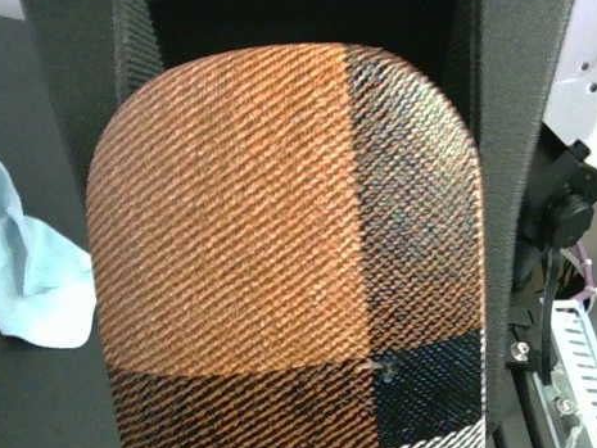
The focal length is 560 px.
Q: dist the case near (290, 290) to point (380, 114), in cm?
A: About 3 centimetres, straight-line.
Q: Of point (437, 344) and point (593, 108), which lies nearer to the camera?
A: Point (437, 344) is nearer the lens.
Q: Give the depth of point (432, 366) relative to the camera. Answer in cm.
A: About 8 centimetres.
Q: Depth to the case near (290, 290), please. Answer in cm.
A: Estimated at 8 centimetres.
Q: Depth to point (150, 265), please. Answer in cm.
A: Roughly 8 centimetres from the viewpoint.
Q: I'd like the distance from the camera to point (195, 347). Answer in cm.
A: 8 centimetres, roughly.
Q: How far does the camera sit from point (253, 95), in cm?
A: I'd say 8 centimetres.
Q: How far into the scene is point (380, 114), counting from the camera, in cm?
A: Somewhere near 8 centimetres.
